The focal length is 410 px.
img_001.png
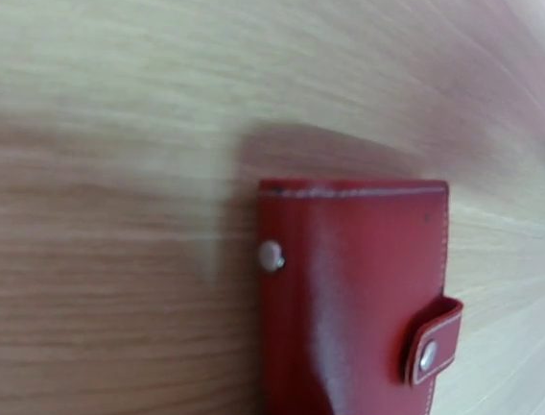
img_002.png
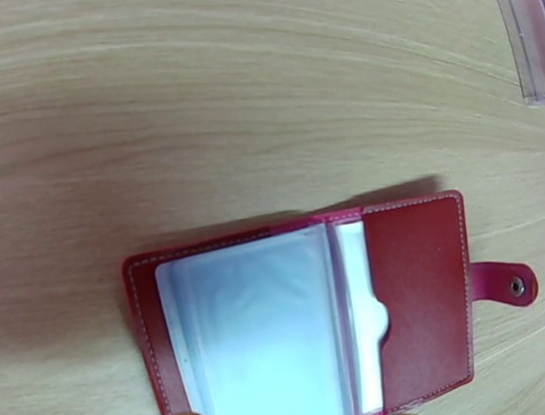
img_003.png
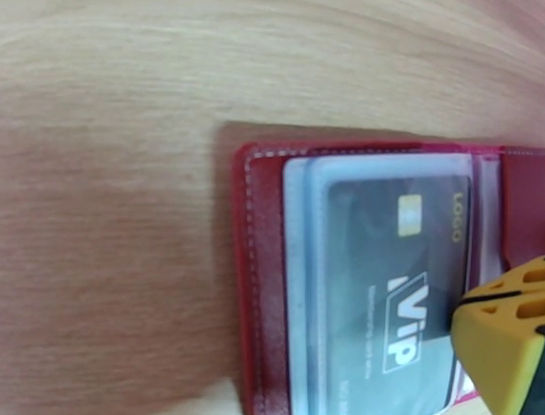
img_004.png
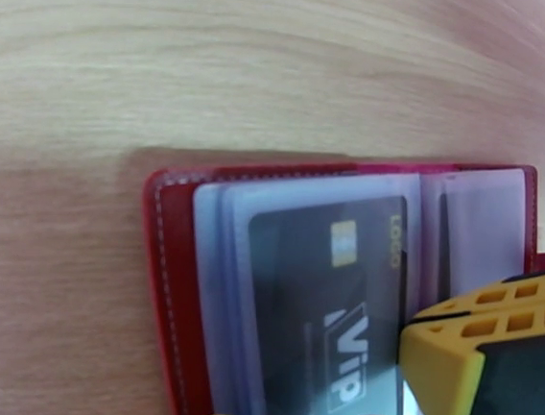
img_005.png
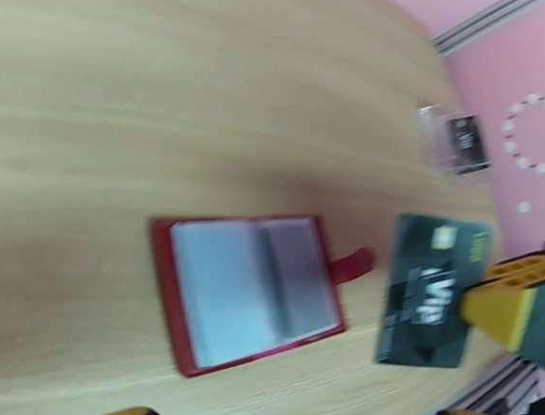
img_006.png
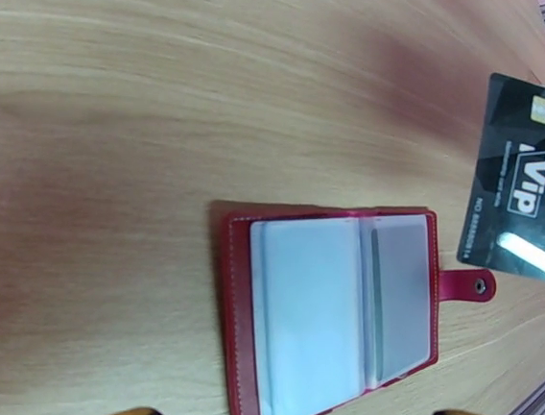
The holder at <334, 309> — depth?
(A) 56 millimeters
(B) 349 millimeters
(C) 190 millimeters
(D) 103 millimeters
C

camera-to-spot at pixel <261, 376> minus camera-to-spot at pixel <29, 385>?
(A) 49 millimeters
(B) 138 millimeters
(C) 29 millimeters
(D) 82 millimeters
A

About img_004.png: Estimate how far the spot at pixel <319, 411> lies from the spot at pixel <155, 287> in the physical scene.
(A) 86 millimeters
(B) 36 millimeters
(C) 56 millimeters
C

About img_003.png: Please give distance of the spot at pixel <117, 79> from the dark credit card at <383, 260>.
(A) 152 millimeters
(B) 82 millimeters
B

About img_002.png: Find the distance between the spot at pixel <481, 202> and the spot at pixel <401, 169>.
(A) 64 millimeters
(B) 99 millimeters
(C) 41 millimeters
A

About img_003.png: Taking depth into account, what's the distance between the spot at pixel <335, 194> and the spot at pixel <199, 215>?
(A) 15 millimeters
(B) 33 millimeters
B

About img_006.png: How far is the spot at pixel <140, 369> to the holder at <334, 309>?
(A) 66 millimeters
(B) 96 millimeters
B

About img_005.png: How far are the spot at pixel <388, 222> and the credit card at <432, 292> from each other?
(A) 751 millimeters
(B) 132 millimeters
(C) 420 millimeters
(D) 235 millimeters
D

